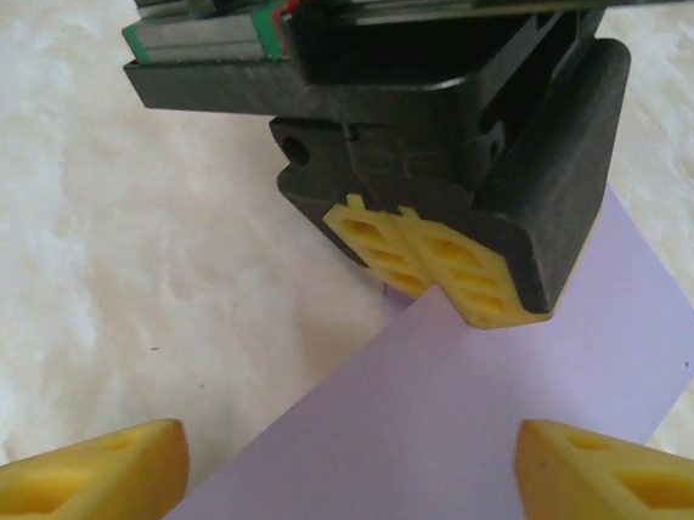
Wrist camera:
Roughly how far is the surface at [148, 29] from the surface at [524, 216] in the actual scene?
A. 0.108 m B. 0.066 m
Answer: B
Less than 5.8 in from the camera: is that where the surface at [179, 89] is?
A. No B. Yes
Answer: B
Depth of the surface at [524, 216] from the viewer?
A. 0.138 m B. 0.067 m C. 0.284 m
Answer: B
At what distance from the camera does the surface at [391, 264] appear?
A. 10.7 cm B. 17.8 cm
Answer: A
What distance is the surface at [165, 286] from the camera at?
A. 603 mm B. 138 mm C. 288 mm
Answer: B
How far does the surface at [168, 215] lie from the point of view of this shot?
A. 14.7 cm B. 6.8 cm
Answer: A
